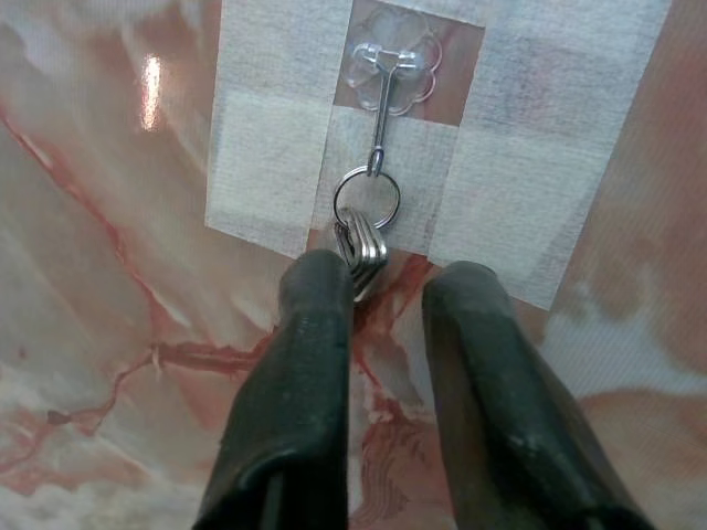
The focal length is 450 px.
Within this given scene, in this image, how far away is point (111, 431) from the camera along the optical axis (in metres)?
0.179

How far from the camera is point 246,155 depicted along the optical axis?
11.6 cm

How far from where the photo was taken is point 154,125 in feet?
0.393

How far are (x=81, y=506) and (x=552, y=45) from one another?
0.261 metres

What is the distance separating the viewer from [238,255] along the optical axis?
0.421 ft

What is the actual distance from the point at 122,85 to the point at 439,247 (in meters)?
0.094

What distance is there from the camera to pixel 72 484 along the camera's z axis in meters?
0.202

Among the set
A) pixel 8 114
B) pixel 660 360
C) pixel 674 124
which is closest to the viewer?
pixel 674 124

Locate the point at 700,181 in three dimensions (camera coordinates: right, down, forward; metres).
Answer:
(0.073, -0.017, 0.093)

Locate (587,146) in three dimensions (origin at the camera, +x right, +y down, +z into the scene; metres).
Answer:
(0.050, -0.025, 0.096)

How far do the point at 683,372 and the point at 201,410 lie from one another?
0.486 feet

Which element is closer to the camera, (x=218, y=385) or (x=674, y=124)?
(x=674, y=124)

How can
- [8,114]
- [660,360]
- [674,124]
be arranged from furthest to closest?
[8,114], [660,360], [674,124]

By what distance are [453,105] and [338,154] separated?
0.029m

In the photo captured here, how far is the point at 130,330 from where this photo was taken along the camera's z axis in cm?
15.3

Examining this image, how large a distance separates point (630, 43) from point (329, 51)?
0.204 feet

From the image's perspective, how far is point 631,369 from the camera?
0.370ft

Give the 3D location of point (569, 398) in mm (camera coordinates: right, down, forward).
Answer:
(34, 21, 70)

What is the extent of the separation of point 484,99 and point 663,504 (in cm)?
12.3

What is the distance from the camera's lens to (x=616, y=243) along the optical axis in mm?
102

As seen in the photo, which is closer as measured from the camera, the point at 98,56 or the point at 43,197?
the point at 98,56

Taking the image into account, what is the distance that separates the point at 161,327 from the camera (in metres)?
0.148

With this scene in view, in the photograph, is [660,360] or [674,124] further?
[660,360]
